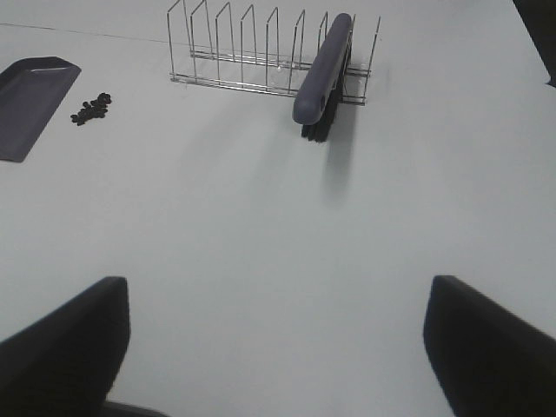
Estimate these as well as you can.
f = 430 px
How much more forward travel do the fingers need to be level with the brush @ (x=323, y=73)?
Answer: 36.3 centimetres.
Operator question: is the brush @ (x=323, y=73) on the right of the gripper? Return a boolean.
Answer: True
wrist view, how much up or down to line the jaws with the brush @ (x=323, y=73)?
Answer: Up 2.8 centimetres.
